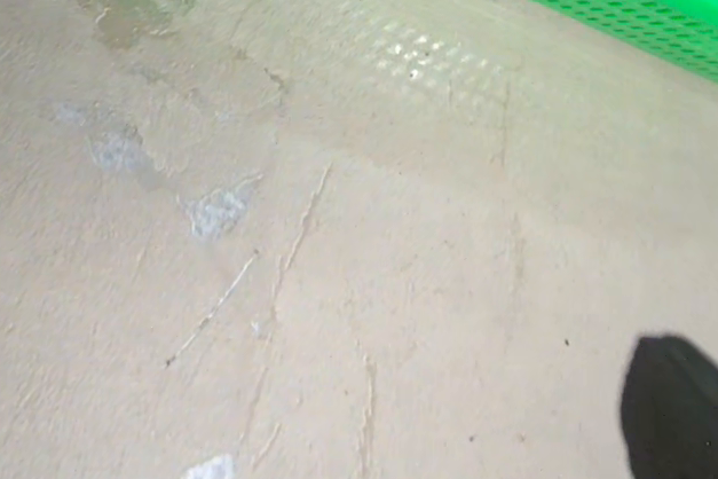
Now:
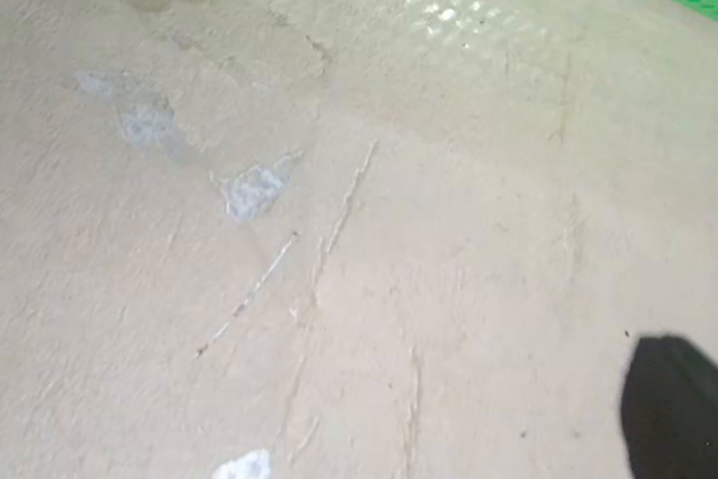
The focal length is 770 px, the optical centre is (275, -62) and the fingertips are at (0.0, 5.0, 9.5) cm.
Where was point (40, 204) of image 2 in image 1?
[19, 226]
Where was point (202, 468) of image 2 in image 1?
[170, 471]
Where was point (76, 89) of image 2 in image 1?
[52, 120]
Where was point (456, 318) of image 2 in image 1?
[407, 329]
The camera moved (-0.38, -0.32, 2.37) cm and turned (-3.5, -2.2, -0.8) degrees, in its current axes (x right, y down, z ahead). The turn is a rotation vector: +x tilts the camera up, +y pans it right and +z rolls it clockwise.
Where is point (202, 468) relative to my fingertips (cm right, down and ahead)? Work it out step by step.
Same point in image 1: (170, 471)
Lens distortion: small
Corrected for the turn = (170, 471) rotated by (3.5, 2.2, 0.8) degrees = (197, 401)
Parallax in y = 401 − 468 = -67 px
Pixels from centre = 401 − (-62) = 463 px
Depth = (focal length × move down − pixels from centre × move ahead) ÷ parallax = (770 × (-0.32) − 463 × 2.37) ÷ (-67) = (-246.4 − 1097.31) ÷ (-67) = -1343.71 ÷ (-67) = 20.1 cm
Right of the camera ≈ -1.9 cm
Down from the camera ≈ 13.0 cm
From the fingertips = (right, down, depth) − fingertips = (-1.9, 13.0, 20.1) − (0.0, 5.0, 9.5) = (-1.9, 8.0, 10.6) cm
Between the fingers? no
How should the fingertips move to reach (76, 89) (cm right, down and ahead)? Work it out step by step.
Same point in image 1: (52, 120)
Lens distortion: small, but non-square pixels can throw off triangulation
Depth by eye ≈ 21.0 cm
Right of the camera ≈ -5.4 cm
Down from the camera ≈ 3.9 cm
From the fingertips = (right, down, depth) − fingertips = (-5.4, 3.9, 21.0) − (0.0, 5.0, 9.5) = (-5.4, -1.1, 11.5) cm
Between the fingers? no
